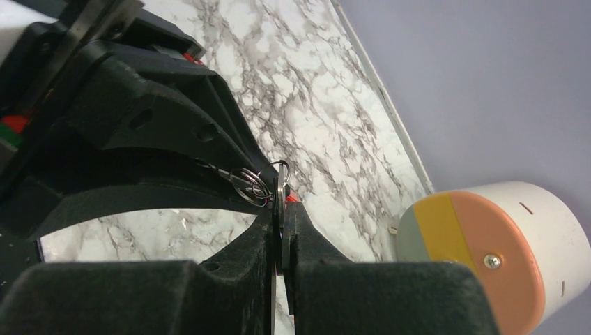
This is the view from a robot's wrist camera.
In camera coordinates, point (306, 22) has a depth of 746 mm.
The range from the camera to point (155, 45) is 120 mm.
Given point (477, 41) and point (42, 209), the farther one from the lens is point (477, 41).
